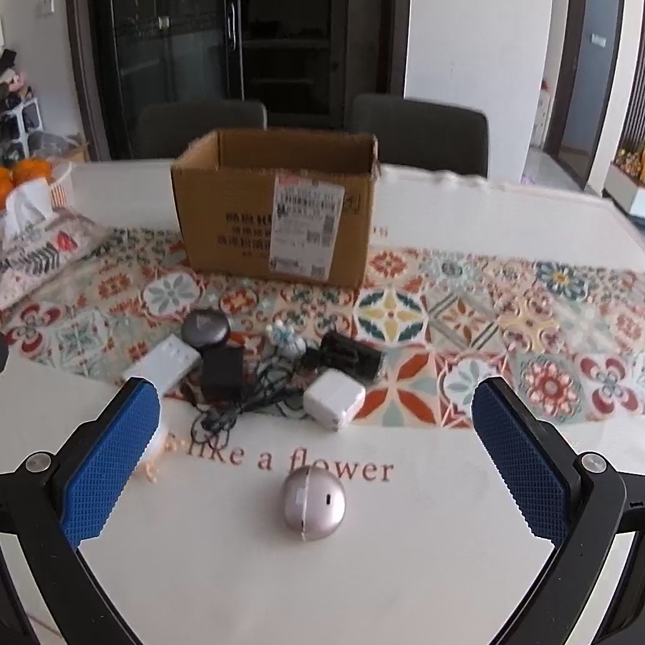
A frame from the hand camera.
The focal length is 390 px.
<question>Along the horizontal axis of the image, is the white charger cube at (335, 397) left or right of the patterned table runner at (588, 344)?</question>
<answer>left</answer>
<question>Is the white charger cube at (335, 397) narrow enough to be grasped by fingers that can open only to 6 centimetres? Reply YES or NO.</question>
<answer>YES</answer>
